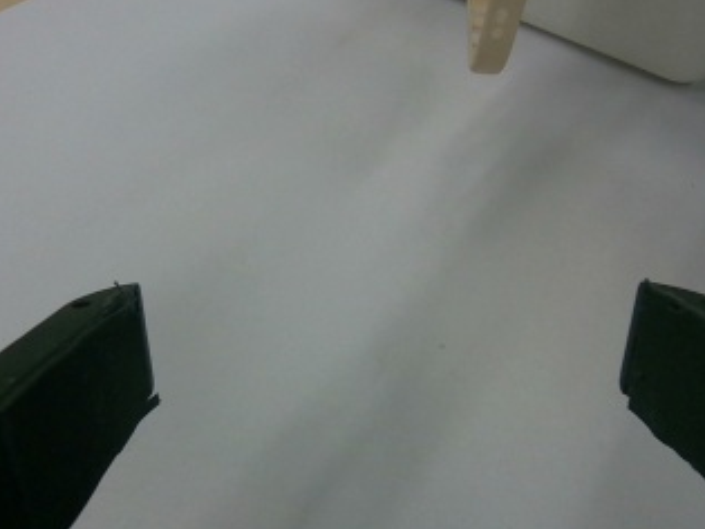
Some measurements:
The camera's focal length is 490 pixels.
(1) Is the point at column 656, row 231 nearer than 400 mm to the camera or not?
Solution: Yes
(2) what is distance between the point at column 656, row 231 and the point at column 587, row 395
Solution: I'd say 95 mm.
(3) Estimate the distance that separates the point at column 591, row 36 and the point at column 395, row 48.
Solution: Around 117 mm.
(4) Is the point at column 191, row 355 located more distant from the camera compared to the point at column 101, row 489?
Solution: Yes
